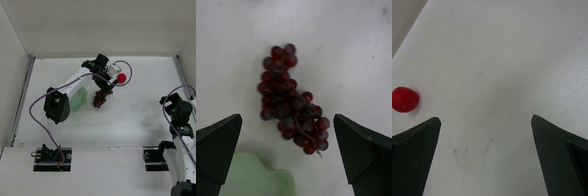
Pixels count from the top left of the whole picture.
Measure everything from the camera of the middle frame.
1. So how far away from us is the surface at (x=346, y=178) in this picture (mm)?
Looks like 343 mm.
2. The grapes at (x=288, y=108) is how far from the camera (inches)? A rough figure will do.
About 9 in.
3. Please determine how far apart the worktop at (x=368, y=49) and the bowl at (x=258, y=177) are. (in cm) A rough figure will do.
Roughly 27 cm in a straight line.
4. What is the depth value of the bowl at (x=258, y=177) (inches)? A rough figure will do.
Its depth is about 10 in.
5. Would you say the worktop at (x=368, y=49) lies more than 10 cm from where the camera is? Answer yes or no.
yes
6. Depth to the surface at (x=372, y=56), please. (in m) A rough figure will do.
Somewhere near 0.27 m.
